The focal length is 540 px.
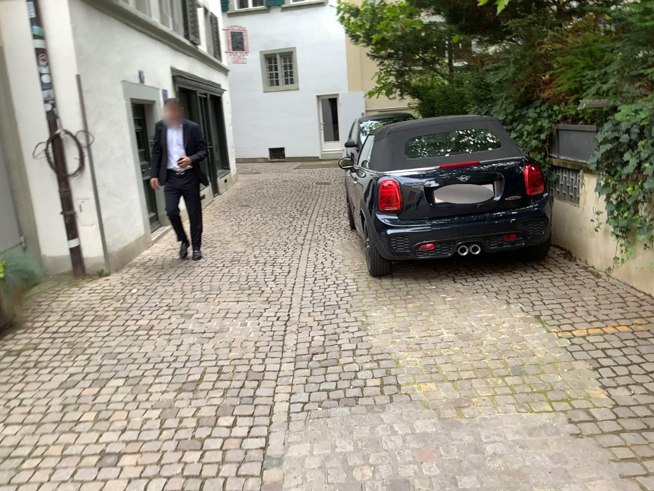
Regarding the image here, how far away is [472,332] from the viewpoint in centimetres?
359

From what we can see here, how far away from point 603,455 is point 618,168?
2478 millimetres

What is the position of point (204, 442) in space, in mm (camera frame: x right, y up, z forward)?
(-572, -960, 2650)

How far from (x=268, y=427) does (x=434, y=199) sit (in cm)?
262

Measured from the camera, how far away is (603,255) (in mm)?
4520

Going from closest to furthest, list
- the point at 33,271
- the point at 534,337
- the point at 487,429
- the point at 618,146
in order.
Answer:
1. the point at 487,429
2. the point at 534,337
3. the point at 618,146
4. the point at 33,271

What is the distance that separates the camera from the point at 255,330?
13.3 feet

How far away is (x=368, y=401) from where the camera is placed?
2883 millimetres

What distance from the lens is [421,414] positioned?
2.70 metres

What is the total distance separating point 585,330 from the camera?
3.42 meters

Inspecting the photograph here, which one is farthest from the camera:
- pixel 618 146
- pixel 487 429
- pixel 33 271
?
pixel 33 271

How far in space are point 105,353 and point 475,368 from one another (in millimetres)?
2501

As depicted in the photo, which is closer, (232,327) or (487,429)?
(487,429)

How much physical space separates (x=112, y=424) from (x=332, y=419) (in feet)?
3.82

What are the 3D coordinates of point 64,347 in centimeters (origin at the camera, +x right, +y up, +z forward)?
(-187, -74, 394)

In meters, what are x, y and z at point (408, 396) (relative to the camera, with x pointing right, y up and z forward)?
(0.47, -0.80, 2.89)

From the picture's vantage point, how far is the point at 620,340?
10.6 ft

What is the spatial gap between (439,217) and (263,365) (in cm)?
207

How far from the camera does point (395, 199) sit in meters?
4.64

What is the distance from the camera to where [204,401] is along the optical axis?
9.99 ft

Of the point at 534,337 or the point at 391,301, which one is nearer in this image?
the point at 534,337

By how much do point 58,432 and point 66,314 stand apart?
6.75 feet
